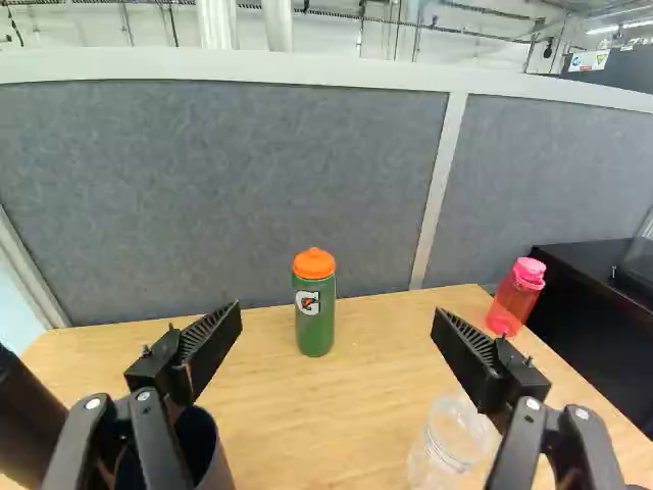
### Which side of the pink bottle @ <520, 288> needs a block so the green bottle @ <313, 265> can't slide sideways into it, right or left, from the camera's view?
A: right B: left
B

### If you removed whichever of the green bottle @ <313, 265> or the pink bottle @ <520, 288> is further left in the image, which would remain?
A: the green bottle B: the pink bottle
B

